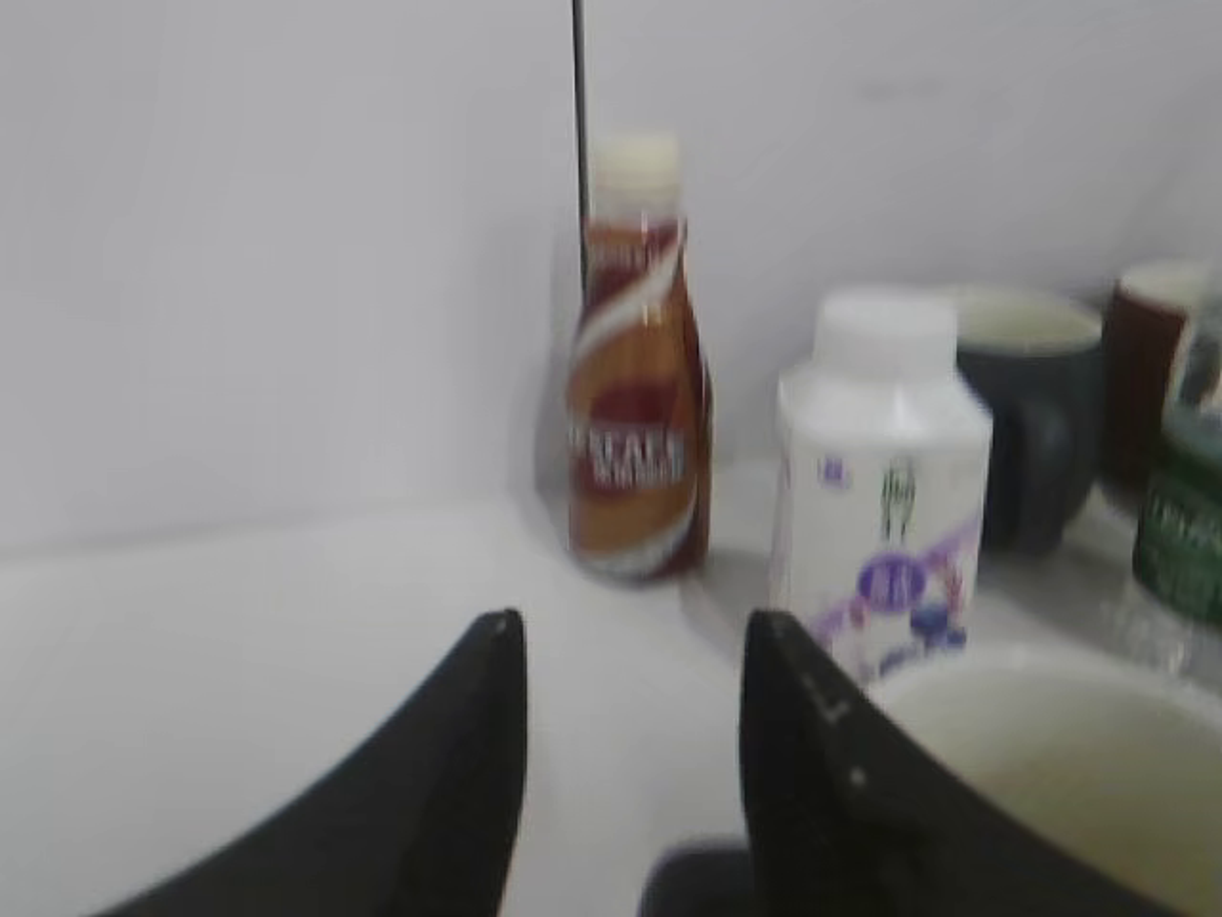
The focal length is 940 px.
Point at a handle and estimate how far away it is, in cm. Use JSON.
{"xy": [1045, 438], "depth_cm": 33.1}
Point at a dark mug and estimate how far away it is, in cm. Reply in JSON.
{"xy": [1058, 396], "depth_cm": 34.9}
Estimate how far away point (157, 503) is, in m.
0.39
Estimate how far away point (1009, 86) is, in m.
0.42
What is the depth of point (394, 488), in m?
0.42
